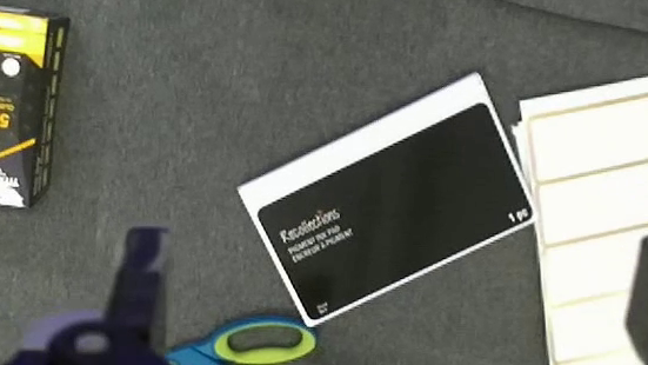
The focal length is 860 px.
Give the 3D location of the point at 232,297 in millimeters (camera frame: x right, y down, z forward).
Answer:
(-72, 89, 668)

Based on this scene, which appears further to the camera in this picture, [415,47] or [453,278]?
[453,278]

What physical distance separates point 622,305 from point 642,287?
581mm

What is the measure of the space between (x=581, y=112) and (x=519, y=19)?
8.7 cm

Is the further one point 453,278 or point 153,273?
point 453,278

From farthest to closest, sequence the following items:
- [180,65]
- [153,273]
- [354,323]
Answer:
[354,323]
[180,65]
[153,273]

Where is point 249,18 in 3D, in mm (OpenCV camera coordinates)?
(-55, -120, 624)

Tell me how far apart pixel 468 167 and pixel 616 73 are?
0.431 ft

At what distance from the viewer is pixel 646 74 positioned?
67.3 cm

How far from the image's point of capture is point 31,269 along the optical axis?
644 mm

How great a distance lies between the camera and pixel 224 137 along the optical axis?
64.0 cm

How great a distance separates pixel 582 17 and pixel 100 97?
1.182 ft

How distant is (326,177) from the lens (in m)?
0.650

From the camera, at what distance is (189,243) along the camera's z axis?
65.4 centimetres

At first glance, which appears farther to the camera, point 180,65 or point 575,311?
point 575,311

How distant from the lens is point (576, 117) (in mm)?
671

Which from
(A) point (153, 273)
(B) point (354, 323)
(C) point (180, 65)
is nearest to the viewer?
(A) point (153, 273)

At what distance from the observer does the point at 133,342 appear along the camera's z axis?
0.374ft

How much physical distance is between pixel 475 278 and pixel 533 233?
56 mm

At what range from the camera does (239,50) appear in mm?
628

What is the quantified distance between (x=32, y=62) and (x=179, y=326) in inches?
9.09

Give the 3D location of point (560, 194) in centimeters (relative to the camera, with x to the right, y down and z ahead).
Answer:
(18.0, 0.9, 68.3)

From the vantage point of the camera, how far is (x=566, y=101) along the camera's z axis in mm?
667
